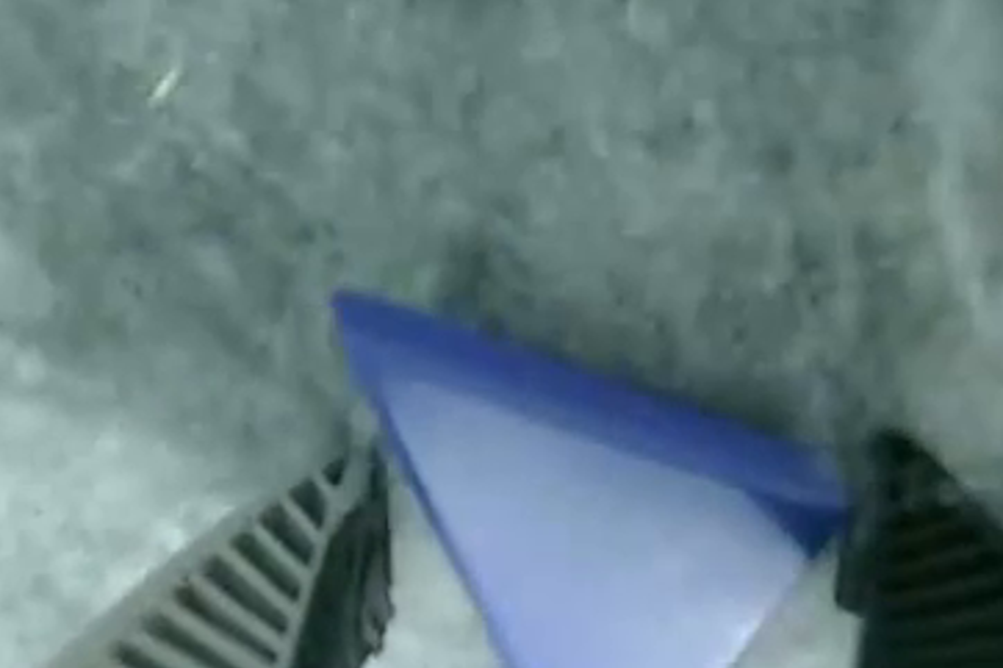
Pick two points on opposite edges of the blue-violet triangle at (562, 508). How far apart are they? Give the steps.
Real size ~ 2.8 cm
Edge pixels: (454, 566), (734, 418)
Size in the image = sqrt((734 - 454)**2 + (566 - 418)**2) = 317 px
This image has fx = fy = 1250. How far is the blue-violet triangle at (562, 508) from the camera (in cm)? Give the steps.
Depth = focal length * real size / size in the image = 1250 * 2.8 / 317 = 11.0 cm
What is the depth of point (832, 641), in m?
0.13
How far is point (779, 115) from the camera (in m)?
0.10
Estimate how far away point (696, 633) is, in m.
0.12
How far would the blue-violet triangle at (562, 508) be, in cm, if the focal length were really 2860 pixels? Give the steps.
Depth = focal length * real size / size in the image = 2860 * 2.8 / 317 = 25.3 cm
